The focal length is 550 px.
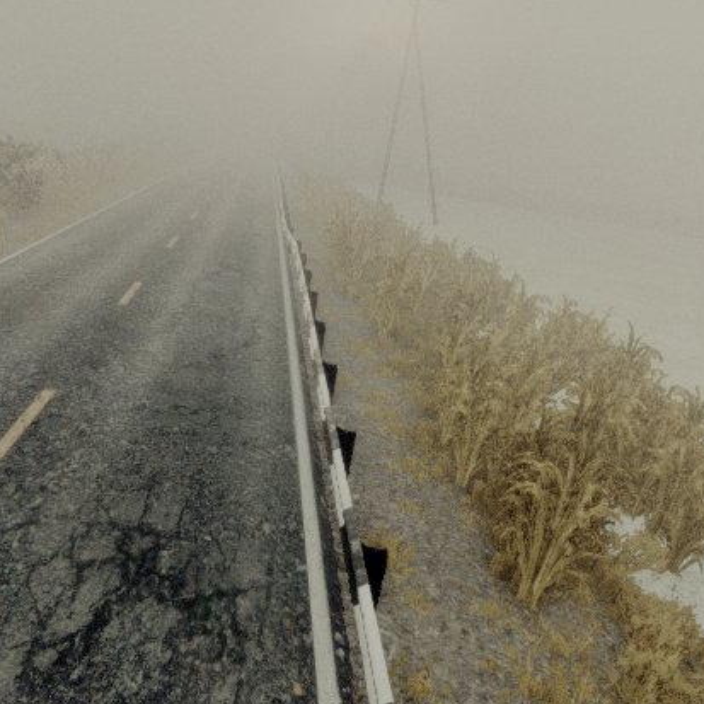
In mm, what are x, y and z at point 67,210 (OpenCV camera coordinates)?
(-11529, -5715, 21178)

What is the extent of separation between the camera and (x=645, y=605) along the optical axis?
5.76 metres

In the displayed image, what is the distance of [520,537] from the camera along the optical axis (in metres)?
5.64

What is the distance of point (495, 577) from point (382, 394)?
4.34 meters

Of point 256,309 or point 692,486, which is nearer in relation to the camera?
point 692,486

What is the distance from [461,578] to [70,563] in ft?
12.9

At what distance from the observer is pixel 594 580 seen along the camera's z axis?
6249 millimetres

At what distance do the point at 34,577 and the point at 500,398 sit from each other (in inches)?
270

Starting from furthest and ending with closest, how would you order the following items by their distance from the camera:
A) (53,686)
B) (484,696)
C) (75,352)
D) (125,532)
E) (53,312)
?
(53,312)
(75,352)
(125,532)
(484,696)
(53,686)

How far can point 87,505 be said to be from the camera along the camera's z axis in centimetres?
556

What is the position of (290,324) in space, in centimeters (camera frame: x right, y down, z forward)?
(-142, -62, 1216)

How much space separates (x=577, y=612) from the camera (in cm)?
582

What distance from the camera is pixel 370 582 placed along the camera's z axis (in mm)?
4851

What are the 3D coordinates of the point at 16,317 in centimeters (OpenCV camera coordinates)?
(-632, -64, 979)

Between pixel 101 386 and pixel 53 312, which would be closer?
pixel 101 386

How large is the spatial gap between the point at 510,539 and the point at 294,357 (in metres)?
5.39

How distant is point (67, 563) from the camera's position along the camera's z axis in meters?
4.82

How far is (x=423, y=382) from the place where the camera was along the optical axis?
416 inches

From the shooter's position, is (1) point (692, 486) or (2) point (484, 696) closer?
(2) point (484, 696)

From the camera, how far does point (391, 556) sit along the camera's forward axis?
5869 mm

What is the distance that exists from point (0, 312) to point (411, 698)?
9.68 metres

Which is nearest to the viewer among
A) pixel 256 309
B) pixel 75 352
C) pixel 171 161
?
pixel 75 352
